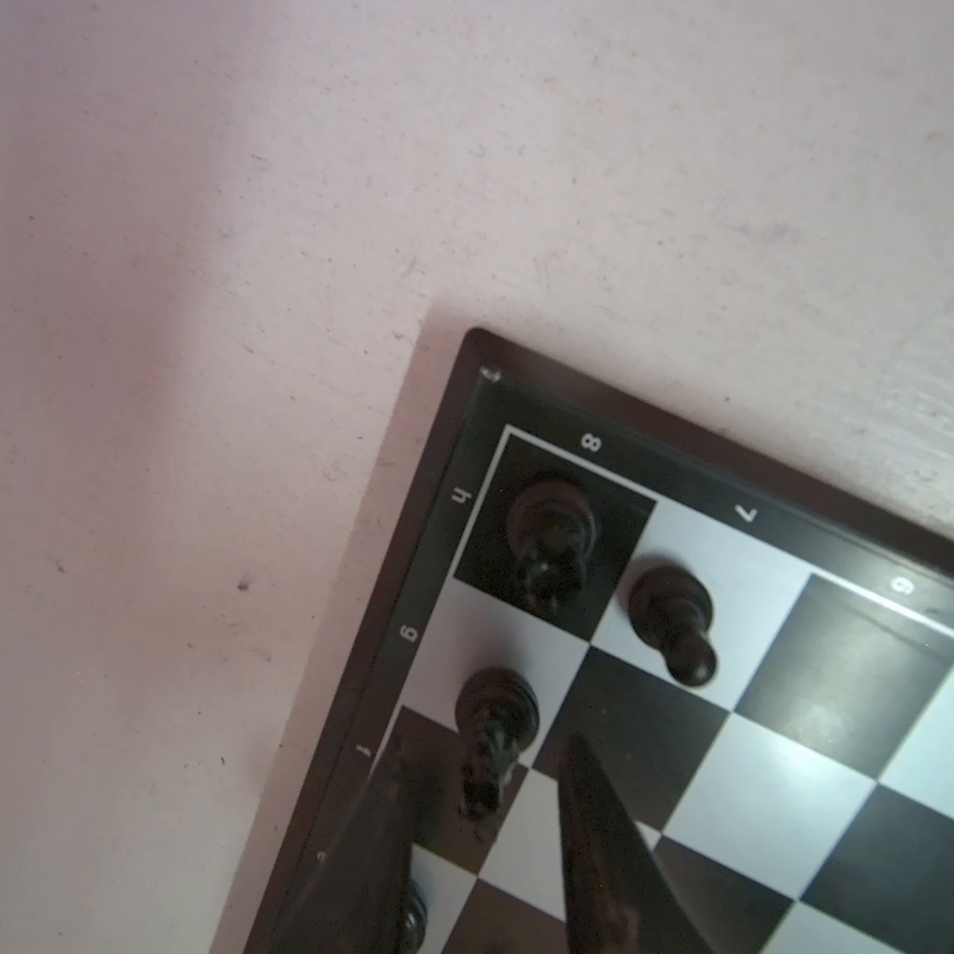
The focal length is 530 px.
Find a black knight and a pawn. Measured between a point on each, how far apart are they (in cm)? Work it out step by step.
Black knight: at (494, 718), depth ≈ 10.2 cm
Pawn: at (672, 614), depth ≈ 9.6 cm
Offset in the image plane ≈ 3.8 cm
Depth offset = 10.2 - 9.6 = 0.6 cm
Total distance = sqrt(offset in the image plane^2 + depth offset^2) = sqrt(3.8^2 + 0.6^2) = 3.8 cm
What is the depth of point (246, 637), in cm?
14.4
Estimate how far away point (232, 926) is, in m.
0.165
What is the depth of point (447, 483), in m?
0.110
